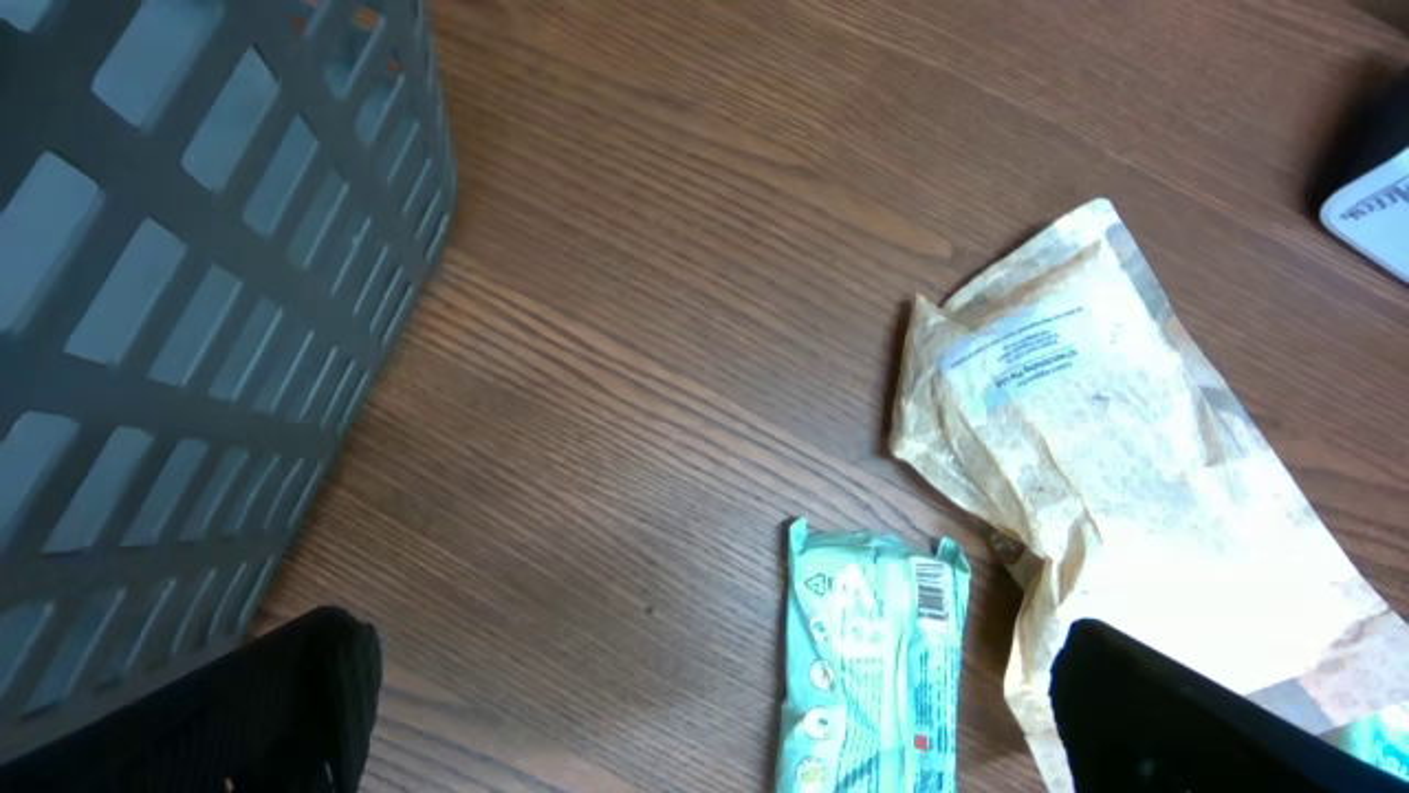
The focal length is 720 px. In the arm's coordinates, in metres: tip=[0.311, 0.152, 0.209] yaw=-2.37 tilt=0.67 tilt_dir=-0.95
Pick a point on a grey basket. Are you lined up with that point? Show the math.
Grey basket: pixel (227, 164)
Where the gripper would land if lowered straight down: (644, 578)
Error right in the image ≈ -0.090 m
Error up in the image ≈ 0.086 m
Image right, in the arm's axes = (cos(yaw), sin(yaw)) = (cos(-2.37), sin(-2.37)) = (-0.717, -0.697)
Image up, in the arm's axes = (-sin(yaw), cos(yaw)) = (0.697, -0.717)
Move = error right × image right + error up × image up = -0.090 × (-0.717, -0.697) + 0.086 × (0.697, -0.717) = (0.124, 0.001) m
New position = tip + move = (0.311, 0.152) + (0.124, 0.001) = (0.435, 0.153) m
Length of the move = √(0.124² + 0.001²) = 0.124 m
Lined up (within 0.02 m)? 0.124 ≥ 0.02, so no
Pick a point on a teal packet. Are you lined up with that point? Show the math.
Teal packet: pixel (877, 595)
Where the gripper would land if lowered straight down: (644, 578)
Error right in the image ≈ 0.095 m
Error up in the image ≈ -0.006 m
Image right, in the arm's axes = (cos(yaw), sin(yaw)) = (cos(-2.37), sin(-2.37)) = (-0.717, -0.697)
Image up, in the arm's axes = (-sin(yaw), cos(yaw)) = (0.697, -0.717)
Move = error right × image right + error up × image up = 0.095 × (-0.717, -0.697) + (-0.006) × (0.697, -0.717) = (-0.072, -0.062) m
New position = tip + move = (0.311, 0.152) + (-0.072, -0.062) = (0.239, 0.090) m
Length of the move = √((-0.072)² + (-0.062)²) = 0.095 m
Lined up (within 0.02 m)? 0.095 ≥ 0.02, so no
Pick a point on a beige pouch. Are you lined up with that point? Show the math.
Beige pouch: pixel (1073, 426)
Where the gripper would land if lowered straight down: (644, 578)
Error right in the image ≈ 0.171 m
Error up in the image ≈ 0.062 m
Image right, in the arm's axes = (cos(yaw), sin(yaw)) = (cos(-2.37), sin(-2.37)) = (-0.717, -0.697)
Image up, in the arm's axes = (-sin(yaw), cos(yaw)) = (0.697, -0.717)
Move = error right × image right + error up × image up = 0.171 × (-0.717, -0.697) + 0.062 × (0.697, -0.717) = (-0.079, -0.164) m
New position = tip + move = (0.311, 0.152) + (-0.079, -0.164) = (0.232, -0.012) m
Length of the move = √((-0.079)² + (-0.164)²) = 0.182 m
Lined up (within 0.02 m)? 0.182 ≥ 0.02, so no
